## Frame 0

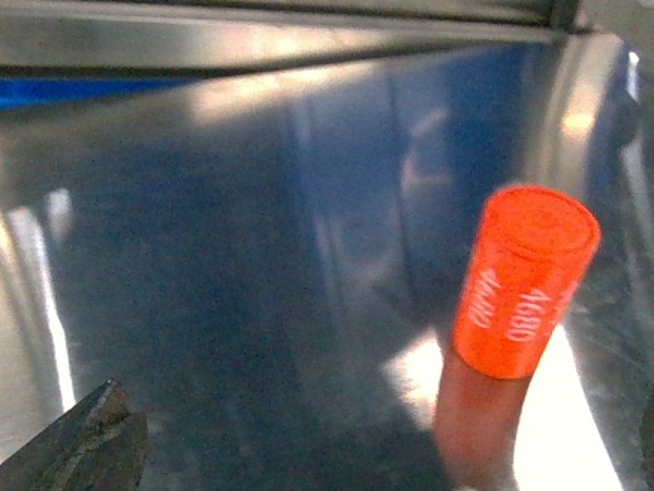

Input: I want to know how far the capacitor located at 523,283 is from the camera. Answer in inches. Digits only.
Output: 9.7
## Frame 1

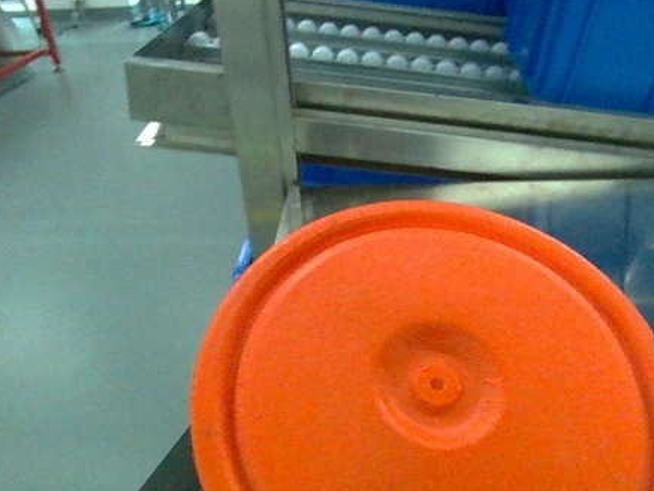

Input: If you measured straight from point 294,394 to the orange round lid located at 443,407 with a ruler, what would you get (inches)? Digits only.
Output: 0.6
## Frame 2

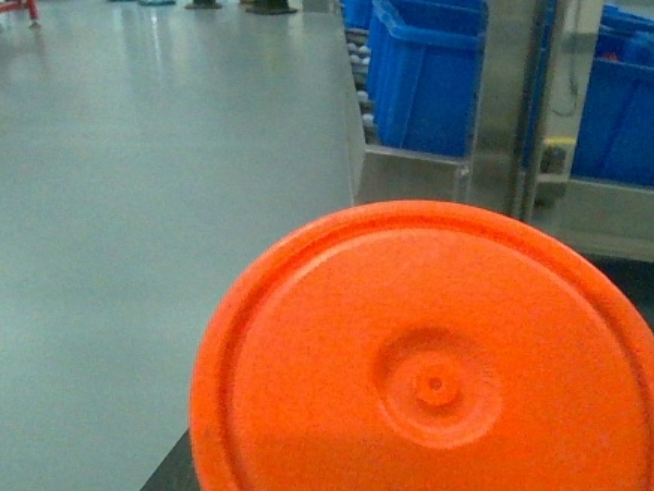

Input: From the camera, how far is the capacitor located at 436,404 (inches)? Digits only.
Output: 2.5
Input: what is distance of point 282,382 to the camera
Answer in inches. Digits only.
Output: 2.5
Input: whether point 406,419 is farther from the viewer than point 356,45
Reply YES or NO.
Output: NO.
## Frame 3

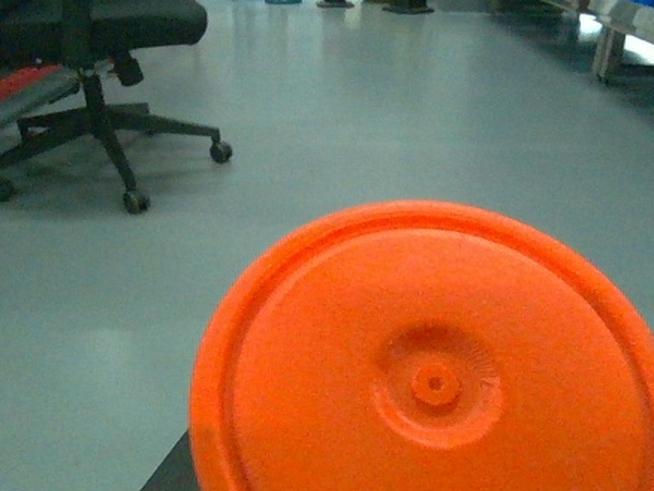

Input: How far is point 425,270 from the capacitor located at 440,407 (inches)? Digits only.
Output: 0.6
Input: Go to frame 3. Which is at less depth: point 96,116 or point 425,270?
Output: point 425,270
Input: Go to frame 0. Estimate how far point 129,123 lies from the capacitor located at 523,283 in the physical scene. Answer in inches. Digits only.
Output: 13.8
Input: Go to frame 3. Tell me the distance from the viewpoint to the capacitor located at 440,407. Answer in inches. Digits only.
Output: 2.5
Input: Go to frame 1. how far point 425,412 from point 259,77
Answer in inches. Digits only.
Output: 23.3
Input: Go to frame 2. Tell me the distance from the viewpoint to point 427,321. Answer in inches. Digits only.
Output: 2.5
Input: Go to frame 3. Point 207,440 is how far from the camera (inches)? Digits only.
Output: 2.4
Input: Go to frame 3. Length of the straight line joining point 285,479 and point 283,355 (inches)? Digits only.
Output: 0.5
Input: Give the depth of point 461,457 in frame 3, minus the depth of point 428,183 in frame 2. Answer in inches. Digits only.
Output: -29.1
